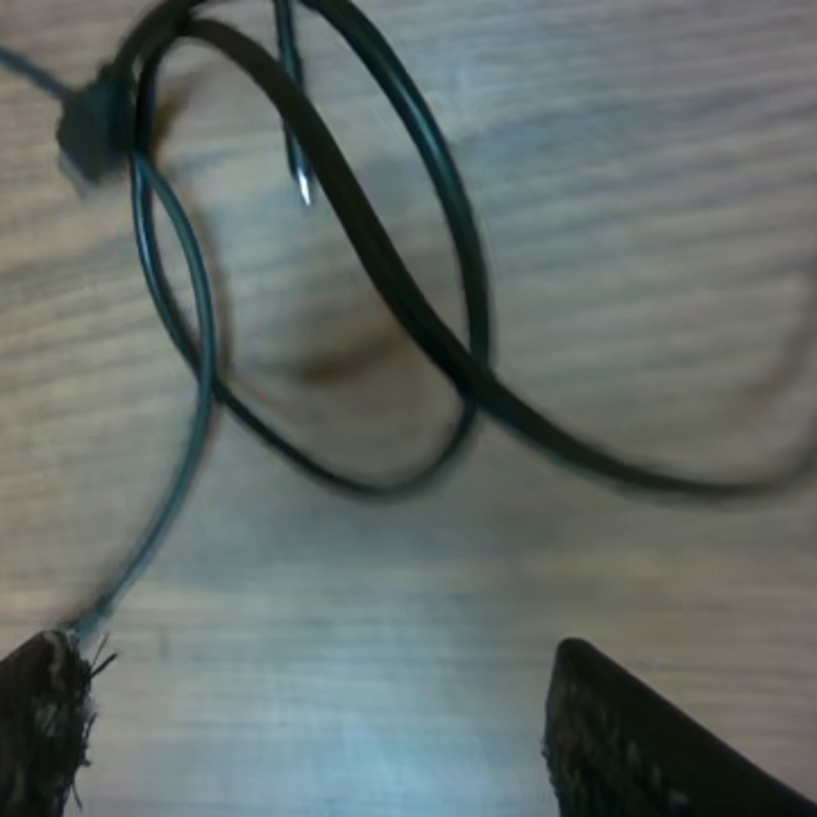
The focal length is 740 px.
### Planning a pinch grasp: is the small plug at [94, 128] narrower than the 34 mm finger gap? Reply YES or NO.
YES

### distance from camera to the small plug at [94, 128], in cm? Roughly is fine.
Its depth is about 20 cm.

